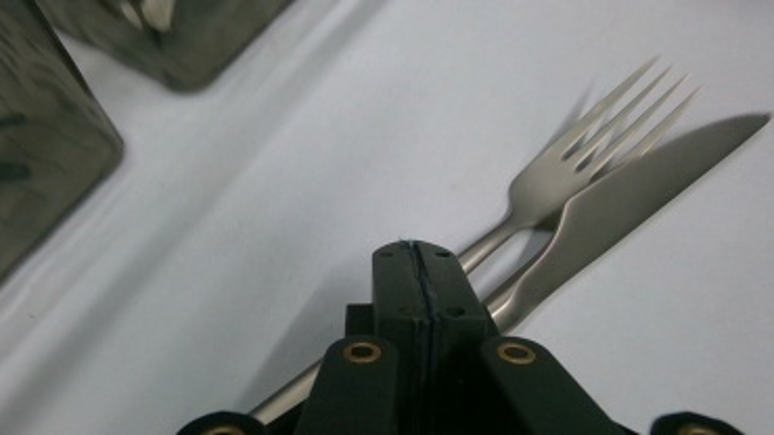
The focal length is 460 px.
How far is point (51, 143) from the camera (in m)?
0.115
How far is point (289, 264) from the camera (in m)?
0.130
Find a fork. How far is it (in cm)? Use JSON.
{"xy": [559, 172], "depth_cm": 14.6}
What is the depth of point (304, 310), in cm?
12.4
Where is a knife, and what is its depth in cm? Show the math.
Pixel: (605, 212)
Opposite edges: (600, 180), (636, 226)
Size in pixels = sqrt((636 - 600)^2 + (226 - 180)^2) = 58 px
Actual size: about 1.8 cm
Depth = focal length * actual size / size in pixels = 460 * 1.8 / 58 = 14.3 cm
